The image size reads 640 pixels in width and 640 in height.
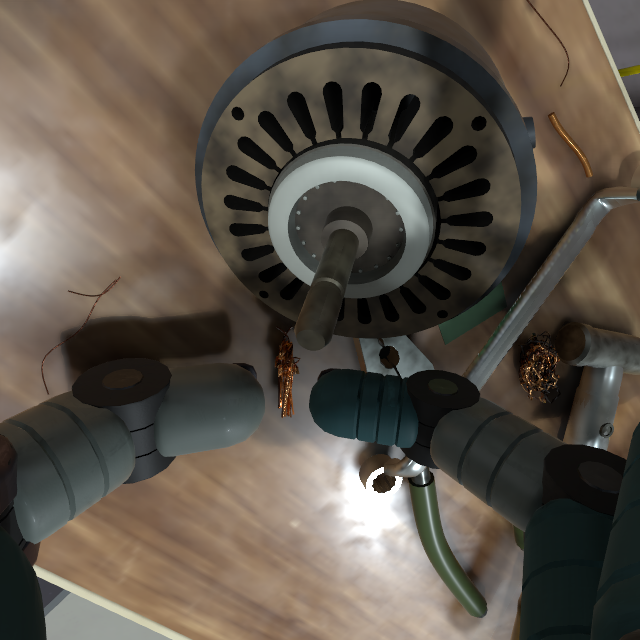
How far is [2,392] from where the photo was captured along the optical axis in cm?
18.0

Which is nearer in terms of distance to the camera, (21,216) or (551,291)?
(21,216)

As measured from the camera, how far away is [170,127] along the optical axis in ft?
0.540

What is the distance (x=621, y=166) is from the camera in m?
0.218

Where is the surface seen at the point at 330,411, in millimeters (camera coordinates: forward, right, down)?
(166, 4, 32)

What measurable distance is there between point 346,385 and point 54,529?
98 millimetres

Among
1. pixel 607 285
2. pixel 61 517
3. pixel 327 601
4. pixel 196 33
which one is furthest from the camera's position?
pixel 327 601

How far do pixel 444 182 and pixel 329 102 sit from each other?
0.109 feet

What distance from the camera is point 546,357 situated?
0.737 feet

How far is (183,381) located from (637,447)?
128mm

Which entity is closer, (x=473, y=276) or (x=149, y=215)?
(x=473, y=276)

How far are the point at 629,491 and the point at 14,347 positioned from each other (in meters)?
0.194

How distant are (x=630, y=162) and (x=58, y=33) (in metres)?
0.238

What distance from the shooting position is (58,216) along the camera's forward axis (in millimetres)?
165

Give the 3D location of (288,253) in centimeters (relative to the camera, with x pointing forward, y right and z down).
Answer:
(13.1, -0.9, -1.9)

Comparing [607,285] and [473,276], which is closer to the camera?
[473,276]

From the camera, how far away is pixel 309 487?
0.234 metres

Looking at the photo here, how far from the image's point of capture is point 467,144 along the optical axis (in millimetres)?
107

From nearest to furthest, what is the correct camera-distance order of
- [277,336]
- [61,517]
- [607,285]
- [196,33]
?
[61,517]
[196,33]
[277,336]
[607,285]

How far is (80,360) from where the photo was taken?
184 millimetres

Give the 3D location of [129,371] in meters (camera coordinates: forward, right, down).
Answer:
(0.161, -0.065, 0.018)

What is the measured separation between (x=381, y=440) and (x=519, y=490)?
0.161 ft

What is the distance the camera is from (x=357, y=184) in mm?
118
